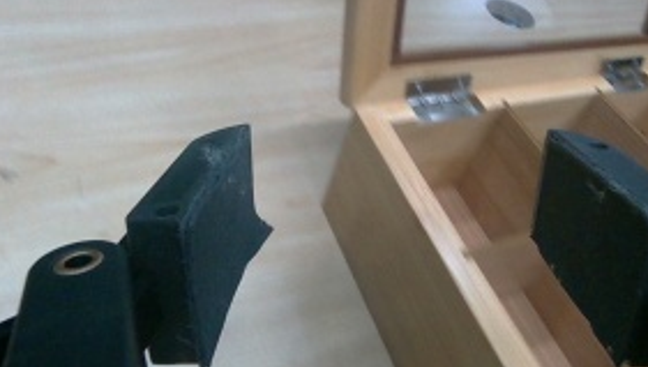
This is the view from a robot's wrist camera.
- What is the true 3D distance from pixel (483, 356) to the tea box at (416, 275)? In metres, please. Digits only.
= 0.040
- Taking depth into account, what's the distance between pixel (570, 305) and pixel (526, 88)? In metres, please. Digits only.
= 0.109
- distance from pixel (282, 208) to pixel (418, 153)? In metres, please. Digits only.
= 0.078
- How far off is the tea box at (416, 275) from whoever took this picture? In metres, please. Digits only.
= 0.196
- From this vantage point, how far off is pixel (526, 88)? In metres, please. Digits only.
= 0.253
